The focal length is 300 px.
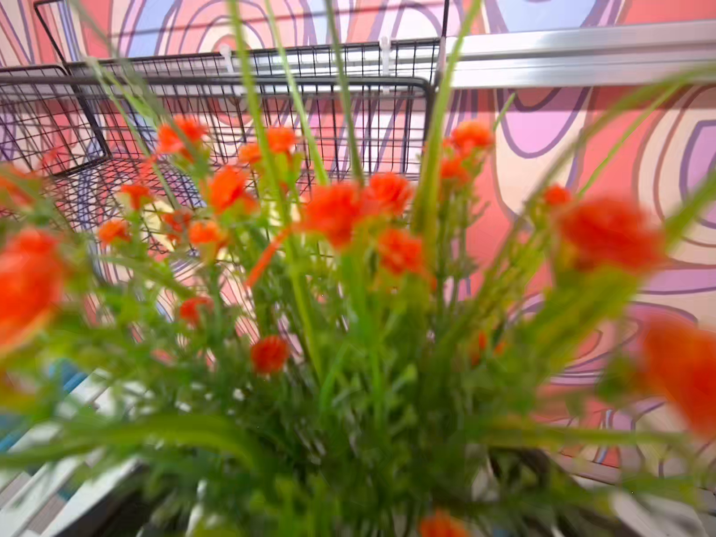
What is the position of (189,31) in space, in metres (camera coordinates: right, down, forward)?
(-0.170, -0.223, 0.299)

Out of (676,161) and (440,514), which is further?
(676,161)

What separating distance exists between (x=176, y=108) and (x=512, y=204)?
1.254 feet

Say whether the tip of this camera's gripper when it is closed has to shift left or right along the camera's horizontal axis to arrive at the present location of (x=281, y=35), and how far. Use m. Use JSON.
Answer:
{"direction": "left", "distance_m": 0.069}

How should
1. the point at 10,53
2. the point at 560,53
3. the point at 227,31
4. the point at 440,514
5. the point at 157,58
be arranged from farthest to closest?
the point at 10,53 → the point at 157,58 → the point at 227,31 → the point at 560,53 → the point at 440,514

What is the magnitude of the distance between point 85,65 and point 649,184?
548 mm

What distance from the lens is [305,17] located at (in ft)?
0.878

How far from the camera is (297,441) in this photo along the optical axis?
2.86 inches

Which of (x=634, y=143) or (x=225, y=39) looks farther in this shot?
(x=225, y=39)

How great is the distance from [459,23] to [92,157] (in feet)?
1.384

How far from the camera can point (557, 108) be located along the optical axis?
0.254 m

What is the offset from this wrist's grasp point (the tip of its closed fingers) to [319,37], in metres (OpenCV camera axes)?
(-0.033, -0.246, 0.177)

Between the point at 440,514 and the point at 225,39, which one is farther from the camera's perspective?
the point at 225,39

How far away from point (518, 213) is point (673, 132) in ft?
0.384

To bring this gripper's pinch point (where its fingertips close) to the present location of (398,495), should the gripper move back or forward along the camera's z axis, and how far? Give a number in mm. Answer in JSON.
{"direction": "back", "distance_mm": 27}

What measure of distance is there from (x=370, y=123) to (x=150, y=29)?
0.820ft

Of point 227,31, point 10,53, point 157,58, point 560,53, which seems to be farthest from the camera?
point 10,53

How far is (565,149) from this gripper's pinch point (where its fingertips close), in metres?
0.282

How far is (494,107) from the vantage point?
0.266 m

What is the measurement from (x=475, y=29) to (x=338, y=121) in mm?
135

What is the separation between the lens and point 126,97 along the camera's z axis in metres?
0.298

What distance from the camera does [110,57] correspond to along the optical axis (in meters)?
0.331

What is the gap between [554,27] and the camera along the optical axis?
22.7 centimetres

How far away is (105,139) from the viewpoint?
345 mm

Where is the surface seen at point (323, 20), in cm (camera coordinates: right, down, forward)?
(-3.1, -20.5, 26.5)

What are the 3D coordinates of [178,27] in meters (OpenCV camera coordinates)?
(-0.182, -0.228, 0.299)

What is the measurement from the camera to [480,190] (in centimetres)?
30.7
